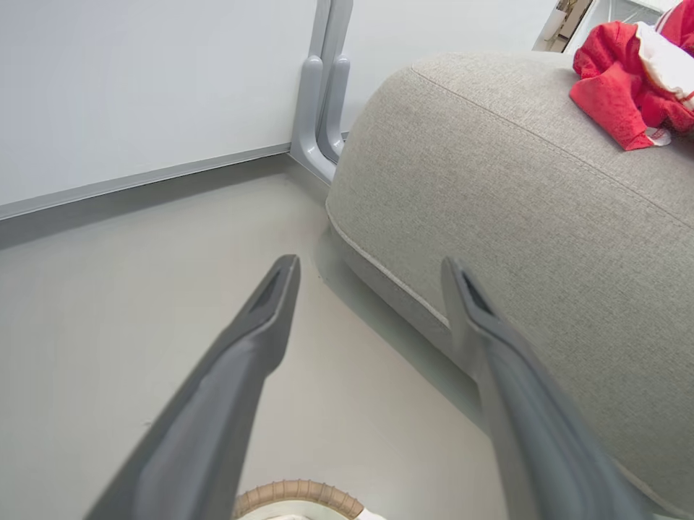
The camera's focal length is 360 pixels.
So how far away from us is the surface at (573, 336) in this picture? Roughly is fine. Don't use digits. Thirty-one centimetres.
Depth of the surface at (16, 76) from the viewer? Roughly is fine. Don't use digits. Thirty-four centimetres.
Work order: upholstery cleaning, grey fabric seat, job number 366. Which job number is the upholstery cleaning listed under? Job number 366
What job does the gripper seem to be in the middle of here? It may be tidying up clothes or fabric, but nothing is in its grip, so the task isn't certain.
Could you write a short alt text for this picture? An open grey gripper above a pale floor, beside a grey upholstered seat with red and white fabric on top.
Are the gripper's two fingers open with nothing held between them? Yes, the fingers are apart and empty.
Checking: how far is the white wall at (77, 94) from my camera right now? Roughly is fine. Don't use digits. Thirty-eight centimetres.
